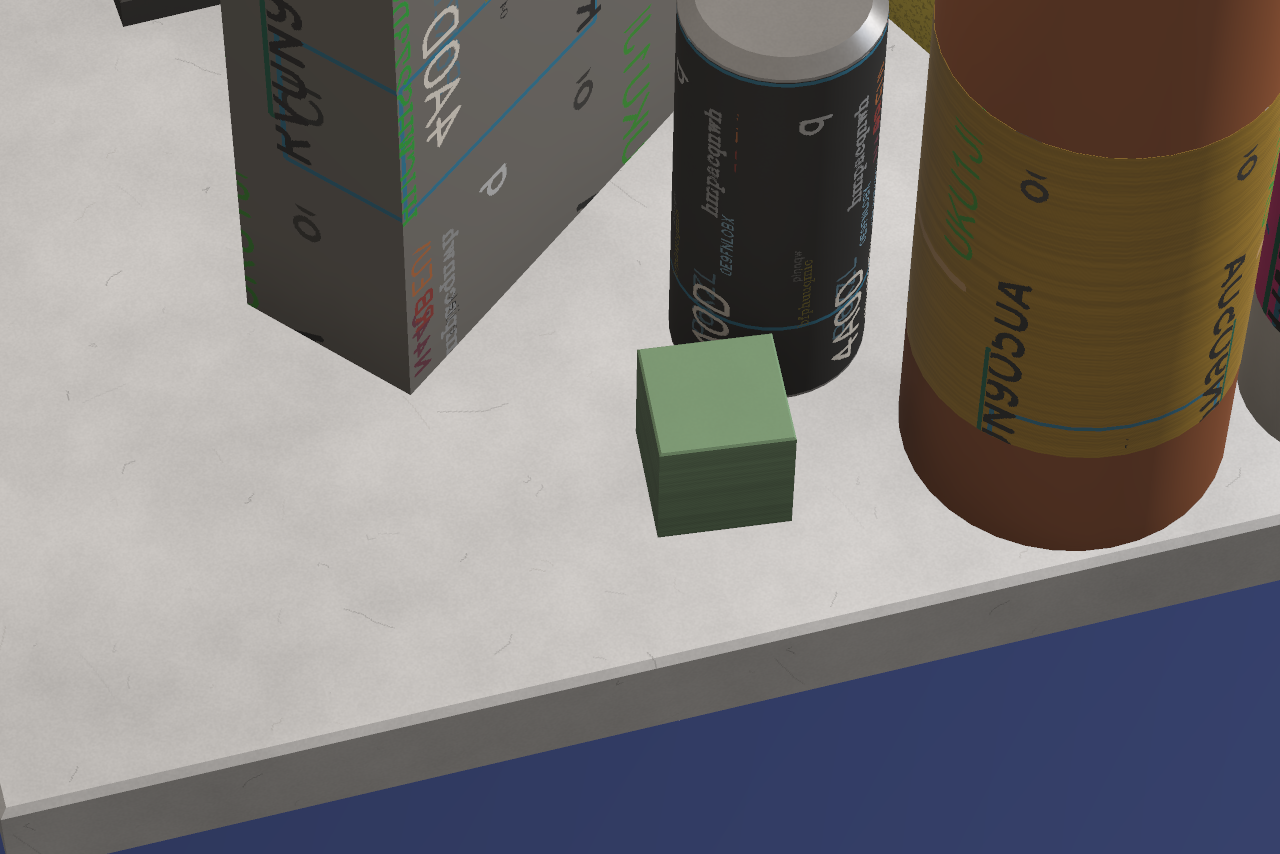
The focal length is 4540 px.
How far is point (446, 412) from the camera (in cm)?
121.5
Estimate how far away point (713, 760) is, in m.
1.900
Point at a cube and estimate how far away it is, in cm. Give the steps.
Pixel: (715, 435)
Endpoints: (704, 342), (728, 528)
Span in pixels = sqrt((728 - 704)**2 + (528 - 342)**2) = 188 px
Physical span ~ 4.9 cm
Distance from the camera = focal length * physical span / span in pixels = 4540 * 4.9 / 188 = 118.3 cm
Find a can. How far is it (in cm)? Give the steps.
Pixel: (776, 176)
Endpoints: (672, 194), (874, 199)
Span in pixels = sqrt((874 - 672)**2 + (199 - 194)**2) = 202 px
Physical span ~ 5.2 cm
Distance from the camera = focal length * physical span / span in pixels = 4540 * 5.2 / 202 = 116.9 cm
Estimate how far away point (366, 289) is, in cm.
119.4
